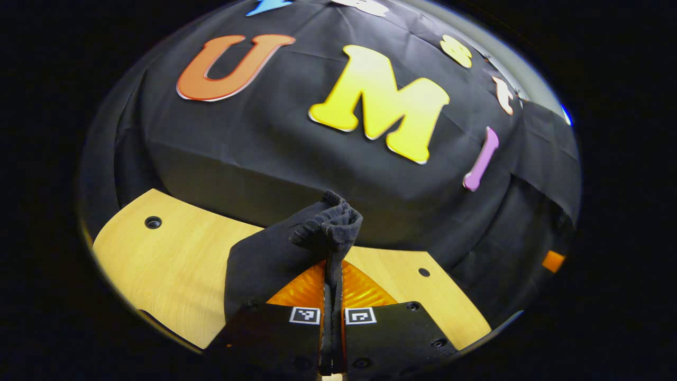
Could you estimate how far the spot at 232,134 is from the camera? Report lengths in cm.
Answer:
32.8cm, roughly.
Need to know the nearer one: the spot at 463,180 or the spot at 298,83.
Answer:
The closer one is the spot at 298,83.
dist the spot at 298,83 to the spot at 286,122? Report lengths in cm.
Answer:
Around 11.7cm, point to point.
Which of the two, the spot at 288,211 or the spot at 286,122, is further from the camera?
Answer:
The spot at 288,211 is deeper.
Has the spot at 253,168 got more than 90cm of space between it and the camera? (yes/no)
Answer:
no
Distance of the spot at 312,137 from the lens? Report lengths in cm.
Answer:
It's about 37.3cm away.
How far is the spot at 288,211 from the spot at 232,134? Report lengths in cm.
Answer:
roughly 27.4cm
